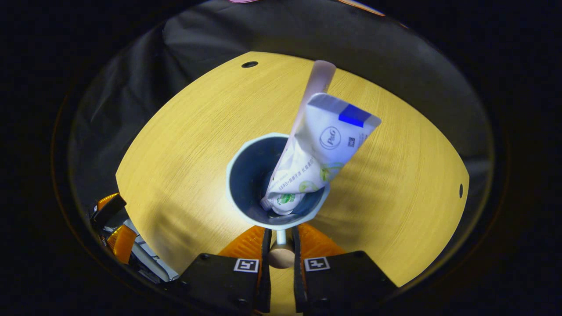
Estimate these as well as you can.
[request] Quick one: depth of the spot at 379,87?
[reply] 301mm
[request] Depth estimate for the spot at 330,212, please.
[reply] 194mm
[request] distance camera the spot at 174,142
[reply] 261mm
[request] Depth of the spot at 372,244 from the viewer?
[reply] 161mm
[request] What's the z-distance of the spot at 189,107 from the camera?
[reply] 301mm
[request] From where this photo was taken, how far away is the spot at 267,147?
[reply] 120mm
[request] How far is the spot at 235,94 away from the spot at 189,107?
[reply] 140mm
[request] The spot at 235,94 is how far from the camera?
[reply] 303mm
